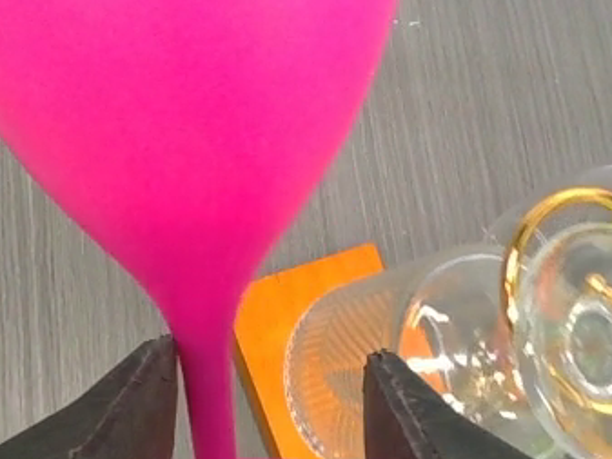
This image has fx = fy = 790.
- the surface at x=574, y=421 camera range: 0.17 m
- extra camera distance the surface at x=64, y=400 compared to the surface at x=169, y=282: 0.33 m
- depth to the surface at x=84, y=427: 0.10 m
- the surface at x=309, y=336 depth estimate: 0.26 m
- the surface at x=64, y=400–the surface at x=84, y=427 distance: 0.38 m
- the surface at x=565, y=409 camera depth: 0.17 m
